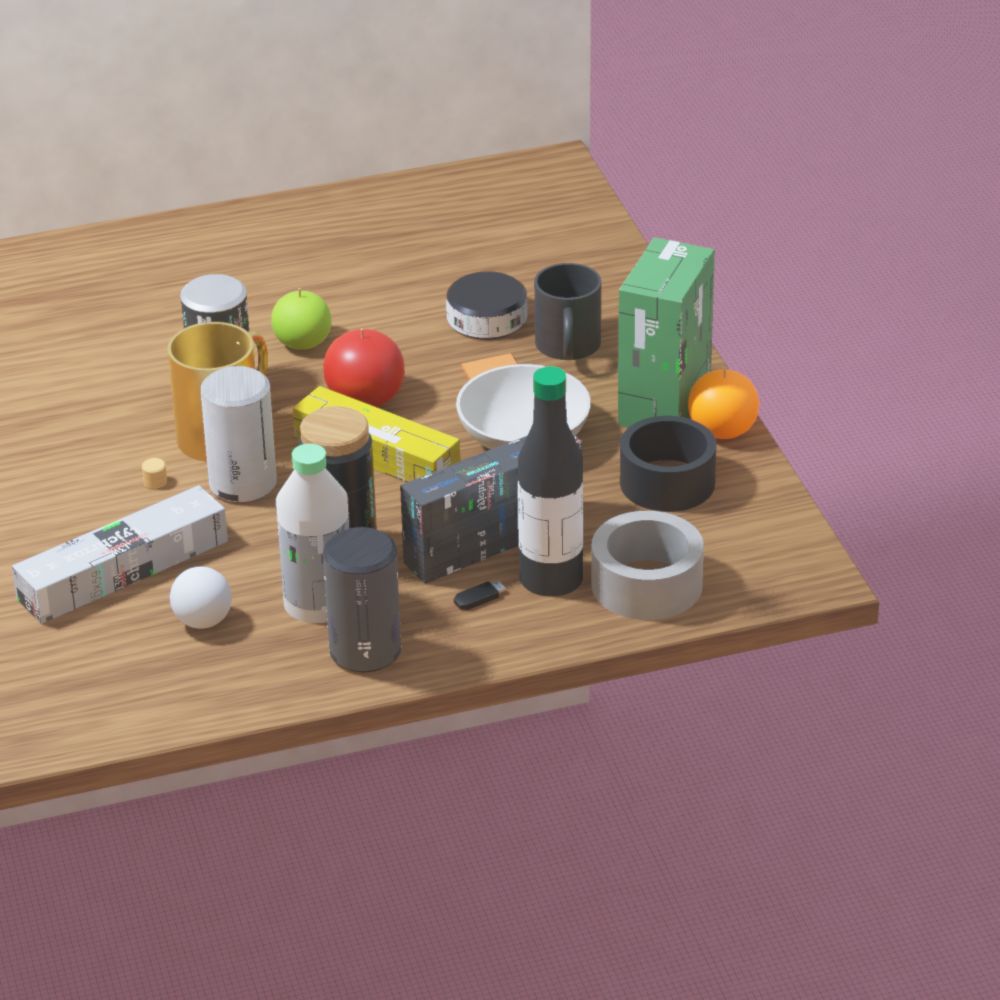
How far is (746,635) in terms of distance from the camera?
2882mm

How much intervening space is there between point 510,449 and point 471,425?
0.425 ft

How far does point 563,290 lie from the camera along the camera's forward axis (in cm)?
325.7

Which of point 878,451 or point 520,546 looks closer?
point 520,546

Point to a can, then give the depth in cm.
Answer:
(239, 434), 298.9 cm

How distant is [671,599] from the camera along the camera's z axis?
288.0cm

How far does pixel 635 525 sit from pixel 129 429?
0.552 m

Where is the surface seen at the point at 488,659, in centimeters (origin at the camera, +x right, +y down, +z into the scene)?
(-1.0, 14.6, 284.8)

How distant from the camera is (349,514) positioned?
2.918 metres

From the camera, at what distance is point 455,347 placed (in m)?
3.252

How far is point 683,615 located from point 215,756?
456 millimetres

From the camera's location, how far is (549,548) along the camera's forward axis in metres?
2.885

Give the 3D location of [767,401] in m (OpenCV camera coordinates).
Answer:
(0.398, -0.147, 4.644)

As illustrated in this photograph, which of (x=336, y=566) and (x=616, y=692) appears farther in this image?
(x=616, y=692)

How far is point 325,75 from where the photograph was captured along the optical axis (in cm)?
343.9

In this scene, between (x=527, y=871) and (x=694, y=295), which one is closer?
(x=694, y=295)

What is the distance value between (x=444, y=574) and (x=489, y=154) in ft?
2.540

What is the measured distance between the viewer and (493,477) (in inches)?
114.75
